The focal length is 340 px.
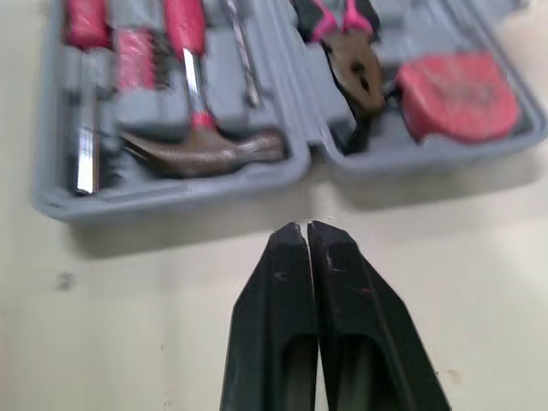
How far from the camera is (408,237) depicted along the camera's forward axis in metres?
0.156

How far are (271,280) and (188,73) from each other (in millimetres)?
143

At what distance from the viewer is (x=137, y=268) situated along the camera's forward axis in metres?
0.146

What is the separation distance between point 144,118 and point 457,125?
0.491 feet

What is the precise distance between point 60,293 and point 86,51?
0.129 meters

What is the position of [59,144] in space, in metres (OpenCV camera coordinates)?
(-0.102, -0.028, 0.156)

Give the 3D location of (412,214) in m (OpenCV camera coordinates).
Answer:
(0.066, 0.005, 0.161)

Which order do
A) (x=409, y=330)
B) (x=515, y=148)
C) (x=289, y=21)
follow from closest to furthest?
(x=409, y=330) → (x=515, y=148) → (x=289, y=21)

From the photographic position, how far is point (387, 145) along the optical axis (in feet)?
0.556

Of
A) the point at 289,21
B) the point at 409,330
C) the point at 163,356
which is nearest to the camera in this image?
the point at 409,330

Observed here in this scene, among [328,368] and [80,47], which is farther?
[80,47]

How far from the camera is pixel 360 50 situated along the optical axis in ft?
0.611

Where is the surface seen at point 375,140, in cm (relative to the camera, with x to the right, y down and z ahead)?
(5.0, -3.2, 17.0)

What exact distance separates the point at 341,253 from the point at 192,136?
107mm

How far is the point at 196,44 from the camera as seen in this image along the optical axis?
182 mm

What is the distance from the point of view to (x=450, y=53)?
19.5 cm

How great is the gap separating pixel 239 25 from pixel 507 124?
0.499 feet

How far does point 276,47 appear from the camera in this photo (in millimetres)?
183

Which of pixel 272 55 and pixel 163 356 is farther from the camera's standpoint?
pixel 272 55

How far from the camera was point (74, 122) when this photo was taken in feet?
0.541

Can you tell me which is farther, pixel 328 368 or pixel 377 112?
pixel 377 112

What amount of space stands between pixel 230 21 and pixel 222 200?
0.383 feet

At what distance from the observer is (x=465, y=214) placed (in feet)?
0.535
